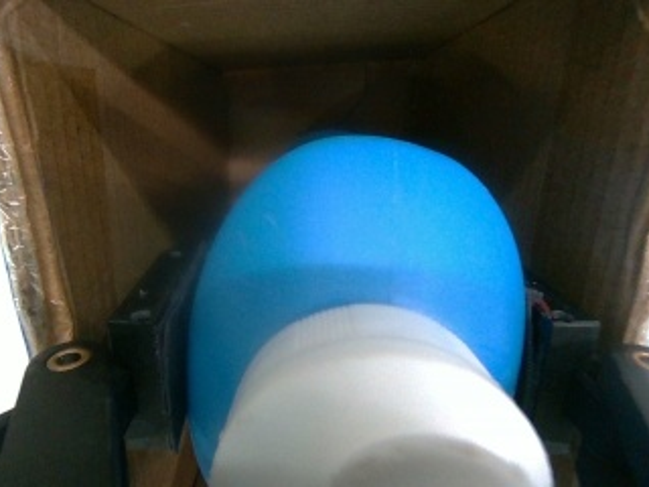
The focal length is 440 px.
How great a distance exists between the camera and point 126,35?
0.085 metres

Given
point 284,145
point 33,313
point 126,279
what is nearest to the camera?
point 33,313

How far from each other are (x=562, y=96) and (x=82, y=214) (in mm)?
94

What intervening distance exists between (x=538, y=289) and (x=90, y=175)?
3.30 inches

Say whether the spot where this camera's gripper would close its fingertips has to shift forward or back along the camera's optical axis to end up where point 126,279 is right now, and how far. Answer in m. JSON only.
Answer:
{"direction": "back", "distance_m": 0.031}

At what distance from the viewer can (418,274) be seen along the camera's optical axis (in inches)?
2.58

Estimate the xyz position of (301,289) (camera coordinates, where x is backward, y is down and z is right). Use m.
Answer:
(-0.064, 0.007, -0.004)

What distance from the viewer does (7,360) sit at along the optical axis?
266mm

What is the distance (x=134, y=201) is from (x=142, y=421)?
0.141 feet

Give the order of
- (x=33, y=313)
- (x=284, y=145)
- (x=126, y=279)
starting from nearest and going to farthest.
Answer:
(x=33, y=313) → (x=126, y=279) → (x=284, y=145)

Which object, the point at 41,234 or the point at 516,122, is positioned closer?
the point at 41,234

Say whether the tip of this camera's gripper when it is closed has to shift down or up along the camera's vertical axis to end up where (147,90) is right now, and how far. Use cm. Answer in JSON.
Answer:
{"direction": "up", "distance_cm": 4.1}

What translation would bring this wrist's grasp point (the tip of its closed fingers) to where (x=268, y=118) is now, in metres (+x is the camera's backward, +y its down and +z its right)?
(-0.099, -0.068, -0.027)

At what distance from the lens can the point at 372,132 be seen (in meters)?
0.215

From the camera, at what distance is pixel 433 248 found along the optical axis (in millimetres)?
66

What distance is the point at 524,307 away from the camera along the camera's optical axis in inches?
2.94

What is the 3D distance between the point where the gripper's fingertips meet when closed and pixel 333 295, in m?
0.050

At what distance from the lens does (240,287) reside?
0.067 m

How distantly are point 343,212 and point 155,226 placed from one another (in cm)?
5.3

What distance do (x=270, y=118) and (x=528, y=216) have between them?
152 millimetres

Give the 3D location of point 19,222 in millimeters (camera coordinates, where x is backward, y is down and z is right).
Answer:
(-63, -3, -46)

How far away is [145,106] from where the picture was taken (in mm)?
92

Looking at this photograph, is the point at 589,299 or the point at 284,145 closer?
the point at 589,299

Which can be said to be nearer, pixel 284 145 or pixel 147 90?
pixel 147 90

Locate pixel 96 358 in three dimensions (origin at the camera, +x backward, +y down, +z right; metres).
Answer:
(-0.062, 0.017, -0.034)

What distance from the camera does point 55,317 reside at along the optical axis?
61 mm
